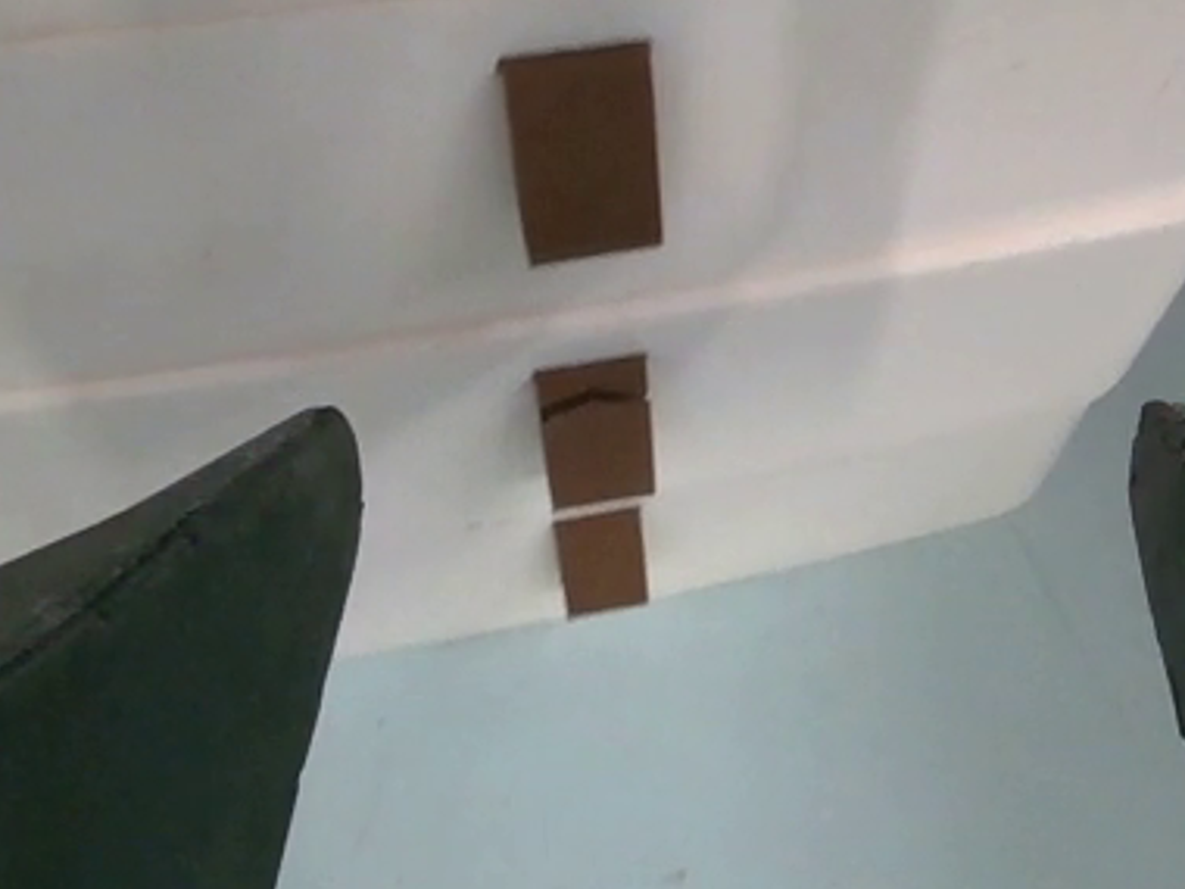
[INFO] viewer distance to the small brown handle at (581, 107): 19.6 cm
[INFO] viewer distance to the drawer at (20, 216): 19.2 cm
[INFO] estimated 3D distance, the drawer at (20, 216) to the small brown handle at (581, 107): 8.2 cm
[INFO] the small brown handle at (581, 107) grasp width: 2.2 cm
